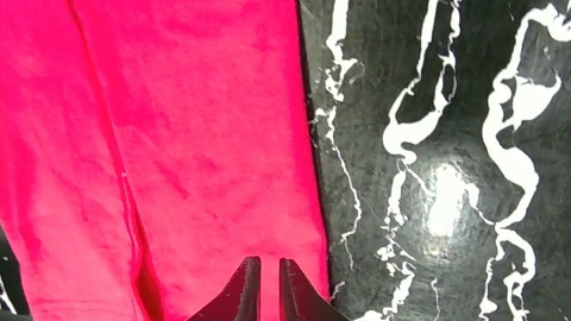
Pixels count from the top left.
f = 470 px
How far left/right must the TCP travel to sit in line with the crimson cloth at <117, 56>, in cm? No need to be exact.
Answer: 7cm to the left
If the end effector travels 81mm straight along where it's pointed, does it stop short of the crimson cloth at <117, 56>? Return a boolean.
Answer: true
